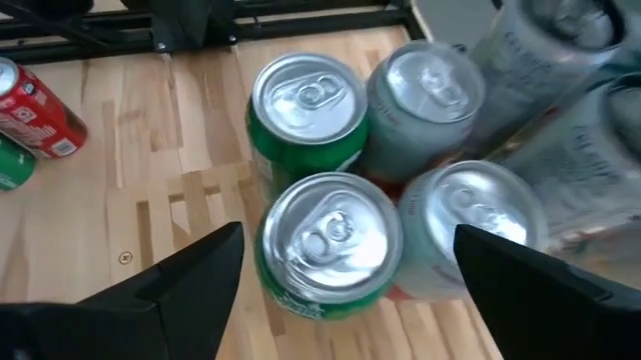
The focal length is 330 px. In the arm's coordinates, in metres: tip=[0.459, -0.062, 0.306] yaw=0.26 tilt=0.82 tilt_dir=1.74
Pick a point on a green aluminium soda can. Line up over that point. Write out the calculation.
Green aluminium soda can: pixel (328, 245)
Going straight down, the gripper lands at: (350, 247)
Gap right in the image ≈ -0.008 m
Gap up in the image ≈ 0.000 m
Image right, in the arm's axes = (cos(yaw), sin(yaw)) = (cos(0.26), sin(0.26)) = (0.966, 0.257)
Image up, in the arm's axes = (-sin(yaw), cos(yaw)) = (-0.257, 0.966)
Move = gap right × image right + gap up × image up = -0.008 × (0.966, 0.257) + 0.000 × (-0.257, 0.966) = (-0.008, -0.002) m
New position = tip + move = (0.459, -0.062) + (-0.008, -0.002) = (0.451, -0.064) m
Length of the move = √((-0.008)² + (-0.002)²) = 0.008 m
Lined up to begin with (within 0.02 m)? 0.008 < 0.02, so yes
